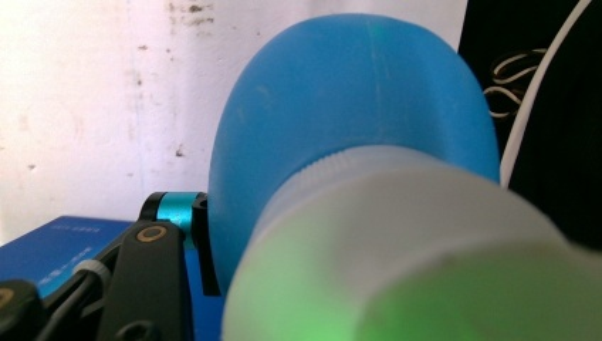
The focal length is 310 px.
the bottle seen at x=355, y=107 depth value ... 8.4 cm
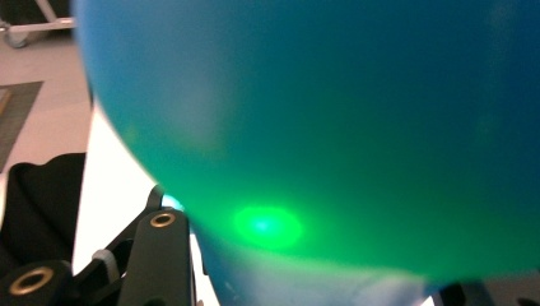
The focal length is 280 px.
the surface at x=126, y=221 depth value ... 21.3 cm
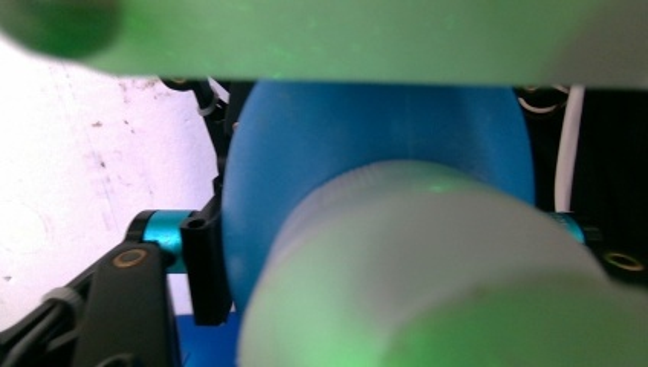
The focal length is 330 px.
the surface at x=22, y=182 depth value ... 26.8 cm
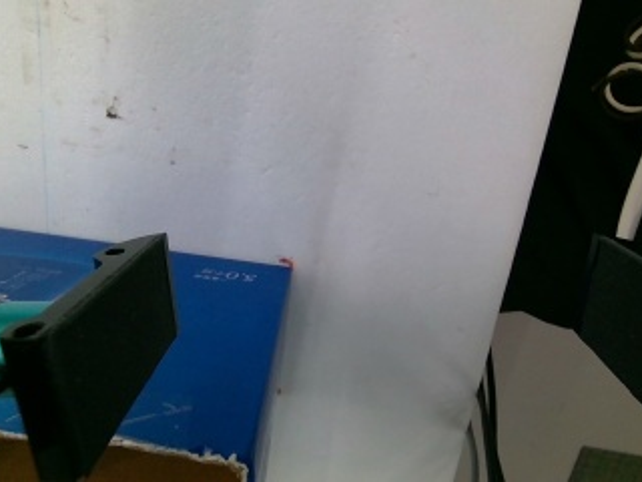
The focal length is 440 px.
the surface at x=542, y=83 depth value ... 24.7 cm
